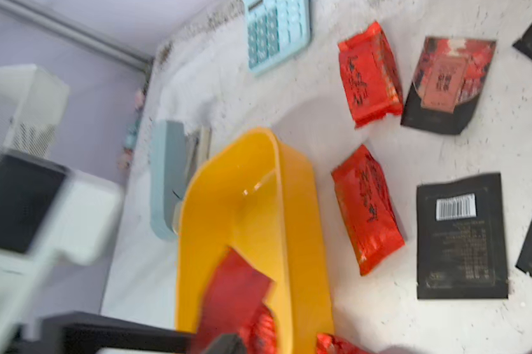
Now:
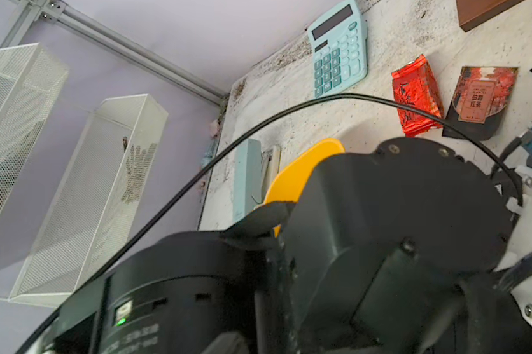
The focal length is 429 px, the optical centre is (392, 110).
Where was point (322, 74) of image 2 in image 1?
[257, 39]
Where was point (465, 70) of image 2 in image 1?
[429, 41]
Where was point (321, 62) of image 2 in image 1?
[255, 25]
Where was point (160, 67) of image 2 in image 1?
[64, 27]
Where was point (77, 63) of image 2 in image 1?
out of view
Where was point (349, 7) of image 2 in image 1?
out of view
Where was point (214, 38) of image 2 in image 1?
out of view
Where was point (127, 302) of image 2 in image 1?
out of view
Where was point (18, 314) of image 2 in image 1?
out of view
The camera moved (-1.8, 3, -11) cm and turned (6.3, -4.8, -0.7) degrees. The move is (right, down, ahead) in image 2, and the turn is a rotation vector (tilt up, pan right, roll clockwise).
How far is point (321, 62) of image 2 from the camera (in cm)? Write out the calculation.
Match in image 1: (255, 25)
Lens distortion: small, but non-square pixels can throw off triangulation
Estimated depth ≈ 74.4 cm
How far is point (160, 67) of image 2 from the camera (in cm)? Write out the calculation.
Match in image 1: (64, 27)
Lens distortion: small, but non-square pixels can throw off triangulation
Estimated depth ≈ 96.7 cm
